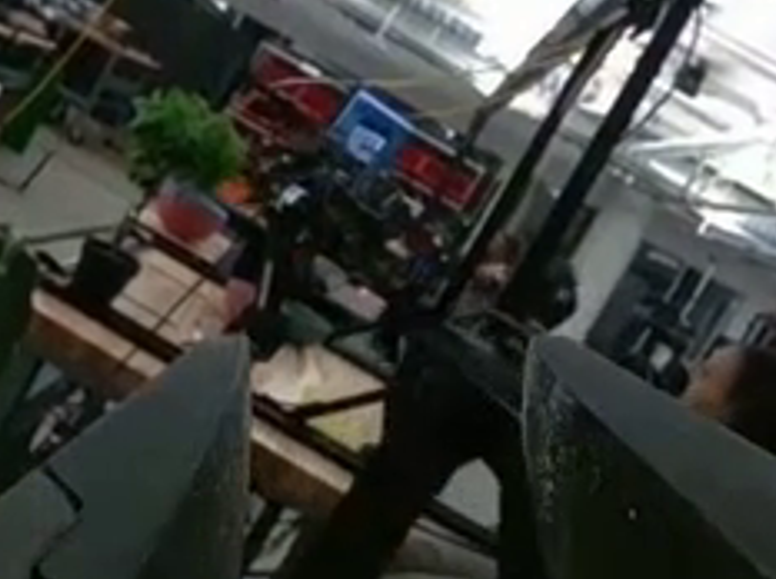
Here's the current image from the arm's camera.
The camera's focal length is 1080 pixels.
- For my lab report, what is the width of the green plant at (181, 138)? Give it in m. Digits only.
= 0.22
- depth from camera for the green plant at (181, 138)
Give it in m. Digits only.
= 2.00
